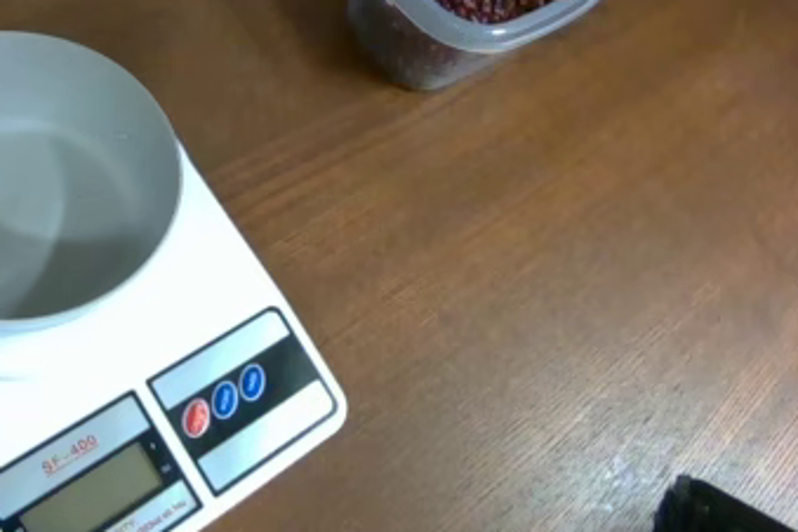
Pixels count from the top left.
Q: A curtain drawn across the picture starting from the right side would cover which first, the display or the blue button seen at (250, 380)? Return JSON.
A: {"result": "the blue button"}
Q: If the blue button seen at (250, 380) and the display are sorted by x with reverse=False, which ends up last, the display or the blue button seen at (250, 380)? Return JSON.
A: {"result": "the blue button"}
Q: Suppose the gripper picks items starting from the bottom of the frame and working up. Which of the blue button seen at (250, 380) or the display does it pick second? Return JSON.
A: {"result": "the blue button"}
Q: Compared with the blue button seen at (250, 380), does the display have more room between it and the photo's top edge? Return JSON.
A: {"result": "yes"}
